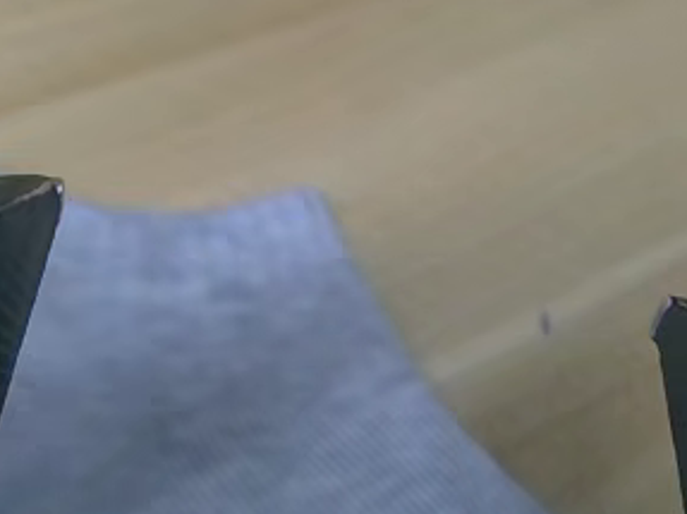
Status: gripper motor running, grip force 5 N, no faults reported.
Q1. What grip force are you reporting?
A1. 5 N

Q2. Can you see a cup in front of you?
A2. No, there is no cup in view.

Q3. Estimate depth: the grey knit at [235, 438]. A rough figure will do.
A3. 136 millimetres

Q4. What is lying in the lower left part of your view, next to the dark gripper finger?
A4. It is a piece of bluish-grey ribbed fabric that looks like the cuff of a sock or a sleeve.

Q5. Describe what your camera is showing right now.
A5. A bluish-grey piece of knit fabric lies on a light wood-grain surface, with dark gripper fingertips at the left and right edges.

